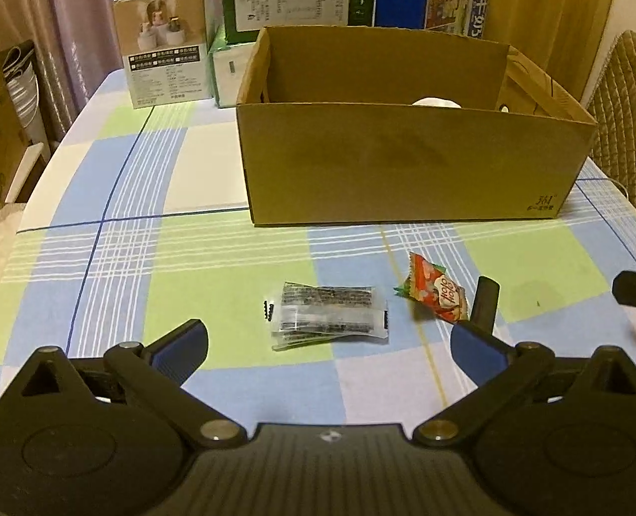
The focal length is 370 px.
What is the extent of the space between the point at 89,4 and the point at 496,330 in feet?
5.506

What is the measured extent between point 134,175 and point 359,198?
273 millimetres

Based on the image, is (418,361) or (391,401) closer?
(391,401)

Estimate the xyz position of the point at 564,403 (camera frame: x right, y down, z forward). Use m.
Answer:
(0.050, 0.031, 0.060)

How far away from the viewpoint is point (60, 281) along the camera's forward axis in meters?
0.303

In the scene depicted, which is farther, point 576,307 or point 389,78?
point 389,78

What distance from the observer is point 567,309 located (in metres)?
0.290

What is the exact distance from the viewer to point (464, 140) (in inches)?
11.14

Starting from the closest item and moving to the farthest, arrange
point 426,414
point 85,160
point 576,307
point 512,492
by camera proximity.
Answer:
point 512,492
point 426,414
point 576,307
point 85,160

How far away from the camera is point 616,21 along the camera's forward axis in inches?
24.28

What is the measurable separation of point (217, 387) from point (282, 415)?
51 millimetres

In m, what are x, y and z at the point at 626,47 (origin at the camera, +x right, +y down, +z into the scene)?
(0.779, -0.516, 0.582)

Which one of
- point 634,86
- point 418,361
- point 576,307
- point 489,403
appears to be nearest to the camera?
point 489,403

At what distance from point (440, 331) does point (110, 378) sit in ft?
0.826

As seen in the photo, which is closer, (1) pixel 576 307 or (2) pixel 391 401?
(2) pixel 391 401

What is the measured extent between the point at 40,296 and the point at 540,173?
0.503 metres

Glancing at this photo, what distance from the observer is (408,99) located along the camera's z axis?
0.470 m

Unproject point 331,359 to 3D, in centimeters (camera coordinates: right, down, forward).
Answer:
(0.9, 7.5, 26.8)

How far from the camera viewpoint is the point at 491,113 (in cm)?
26.1

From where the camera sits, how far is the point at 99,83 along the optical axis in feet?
4.244

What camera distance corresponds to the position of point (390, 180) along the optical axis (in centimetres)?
31.6

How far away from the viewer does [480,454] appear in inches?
2.07

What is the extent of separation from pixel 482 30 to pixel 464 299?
631mm
